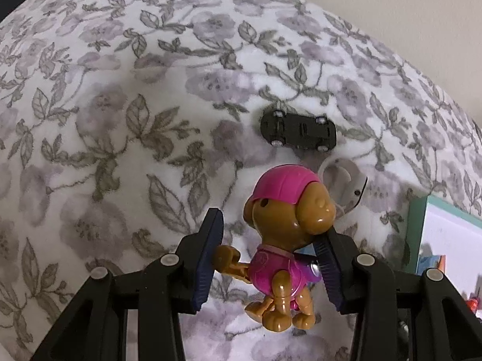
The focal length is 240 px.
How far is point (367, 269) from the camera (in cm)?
6.8
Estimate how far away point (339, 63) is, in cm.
31.6
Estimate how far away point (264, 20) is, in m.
0.32
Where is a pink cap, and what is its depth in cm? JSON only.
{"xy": [284, 184], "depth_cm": 9.9}
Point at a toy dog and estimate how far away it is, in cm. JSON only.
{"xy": [290, 208], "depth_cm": 9.5}
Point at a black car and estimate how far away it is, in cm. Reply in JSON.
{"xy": [282, 129], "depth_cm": 22.0}
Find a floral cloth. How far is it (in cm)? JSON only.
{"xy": [107, 112], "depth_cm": 20.4}
